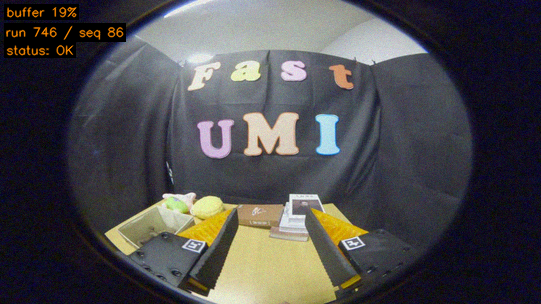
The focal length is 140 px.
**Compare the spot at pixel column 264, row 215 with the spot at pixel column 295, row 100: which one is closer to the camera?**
spot at pixel column 264, row 215

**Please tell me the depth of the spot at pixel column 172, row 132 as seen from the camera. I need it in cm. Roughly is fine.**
90

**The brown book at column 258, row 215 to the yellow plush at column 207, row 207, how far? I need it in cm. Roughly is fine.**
25

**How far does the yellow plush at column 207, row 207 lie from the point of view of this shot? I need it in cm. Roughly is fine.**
58

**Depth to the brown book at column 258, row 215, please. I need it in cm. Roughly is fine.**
59

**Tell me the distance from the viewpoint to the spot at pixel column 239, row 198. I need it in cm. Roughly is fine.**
98

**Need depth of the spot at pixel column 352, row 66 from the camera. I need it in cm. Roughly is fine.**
75

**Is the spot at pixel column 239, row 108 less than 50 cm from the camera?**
No.

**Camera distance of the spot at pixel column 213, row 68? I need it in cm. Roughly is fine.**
84

